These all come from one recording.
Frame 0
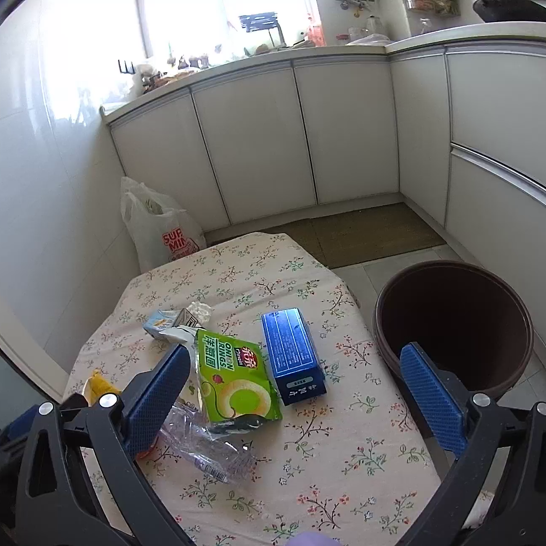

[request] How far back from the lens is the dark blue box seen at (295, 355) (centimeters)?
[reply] 31.4 cm.
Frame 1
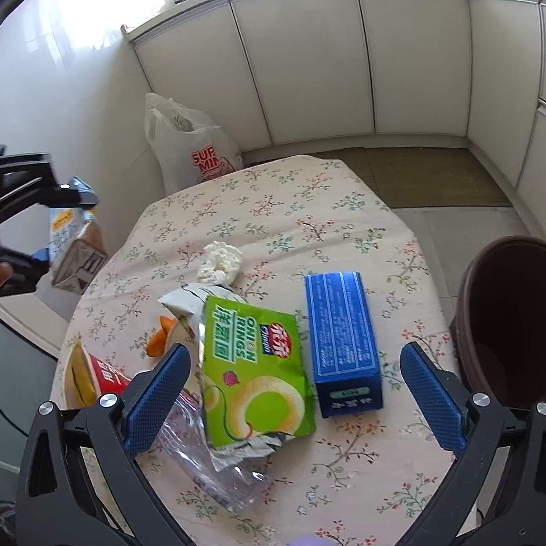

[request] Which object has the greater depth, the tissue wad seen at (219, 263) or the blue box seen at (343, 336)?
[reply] The tissue wad.
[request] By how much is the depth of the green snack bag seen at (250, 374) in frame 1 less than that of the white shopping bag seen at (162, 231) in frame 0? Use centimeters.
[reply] 68.6 cm.
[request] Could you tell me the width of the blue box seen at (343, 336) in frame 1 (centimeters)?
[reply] 5.6 cm.
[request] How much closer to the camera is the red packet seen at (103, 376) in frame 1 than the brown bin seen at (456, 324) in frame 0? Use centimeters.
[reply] 25.3 cm.
